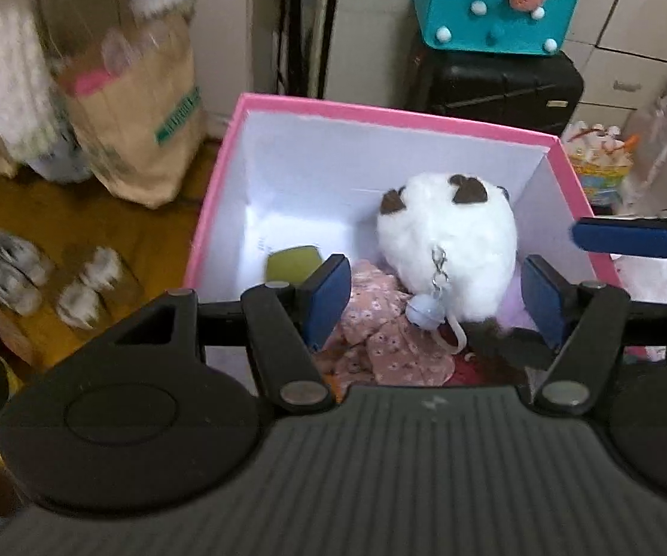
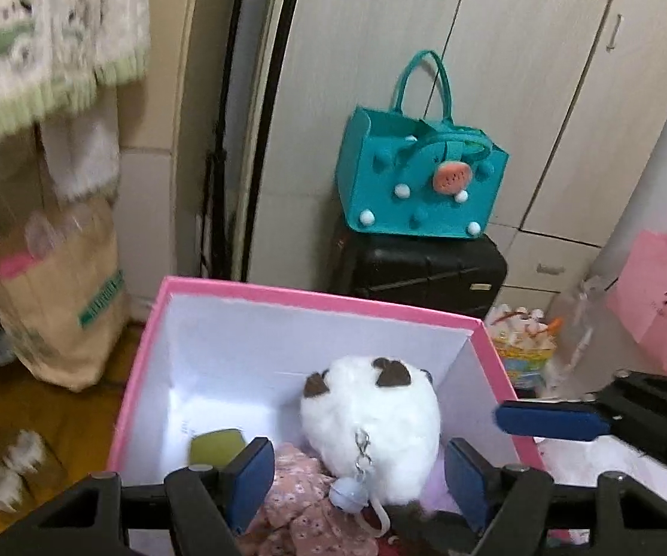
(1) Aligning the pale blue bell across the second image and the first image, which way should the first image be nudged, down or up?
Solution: Down.
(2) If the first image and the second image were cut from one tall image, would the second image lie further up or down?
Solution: Up.
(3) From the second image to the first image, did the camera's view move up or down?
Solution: Down.
